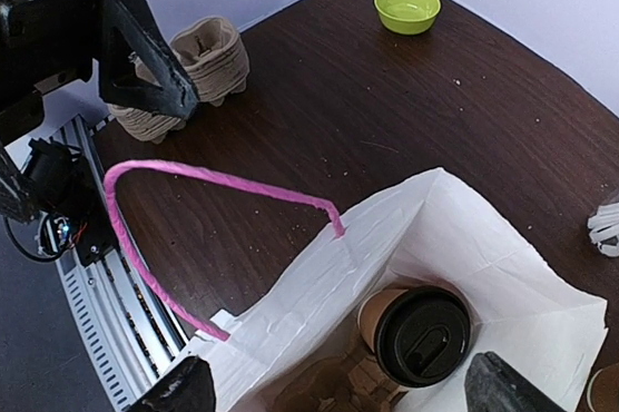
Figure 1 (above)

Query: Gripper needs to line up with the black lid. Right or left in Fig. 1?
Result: Right.
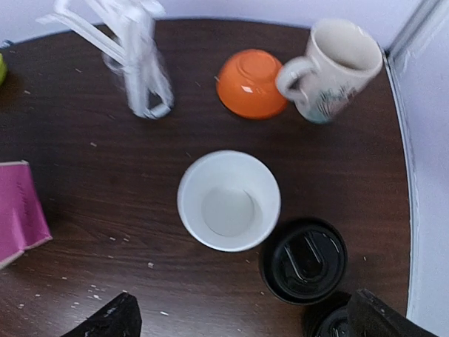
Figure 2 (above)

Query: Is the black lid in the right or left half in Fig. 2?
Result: Right.
